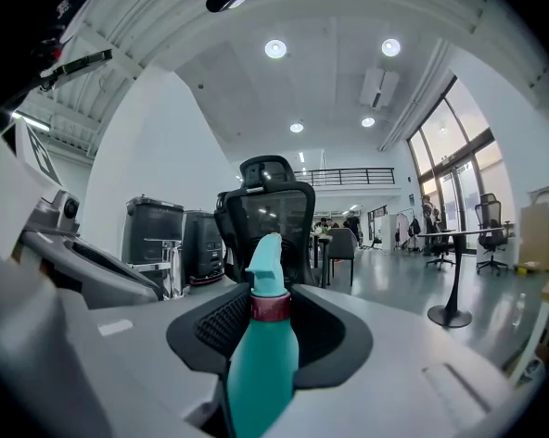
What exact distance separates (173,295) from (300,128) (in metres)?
5.856

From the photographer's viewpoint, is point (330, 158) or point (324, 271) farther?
point (330, 158)

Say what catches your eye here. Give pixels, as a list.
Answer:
- teal spray bottle (261, 355)

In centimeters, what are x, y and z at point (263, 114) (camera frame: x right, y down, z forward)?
(-39.3, -382.1, 440.7)

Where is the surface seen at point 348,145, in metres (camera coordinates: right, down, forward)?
(3.248, -3.236, 5.352)

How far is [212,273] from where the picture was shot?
1.863m

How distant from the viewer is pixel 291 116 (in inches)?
174.15

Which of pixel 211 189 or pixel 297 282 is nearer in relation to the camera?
pixel 297 282

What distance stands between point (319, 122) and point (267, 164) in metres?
5.442

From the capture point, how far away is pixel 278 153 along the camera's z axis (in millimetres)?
6243

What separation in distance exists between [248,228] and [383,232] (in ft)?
19.341

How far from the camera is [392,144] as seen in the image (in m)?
4.304

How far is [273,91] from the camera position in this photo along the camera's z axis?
138.58 inches

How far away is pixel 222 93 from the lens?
11.626 ft

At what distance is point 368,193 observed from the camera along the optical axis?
481.6 cm

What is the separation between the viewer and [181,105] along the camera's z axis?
6.499ft

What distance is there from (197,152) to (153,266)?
2.978 m
